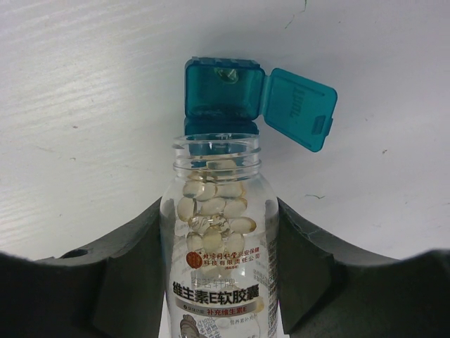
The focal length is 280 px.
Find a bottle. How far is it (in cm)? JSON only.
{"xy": [219, 204], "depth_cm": 10.2}
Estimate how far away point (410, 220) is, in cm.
25.5
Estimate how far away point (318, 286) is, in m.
0.071
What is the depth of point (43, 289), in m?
0.045
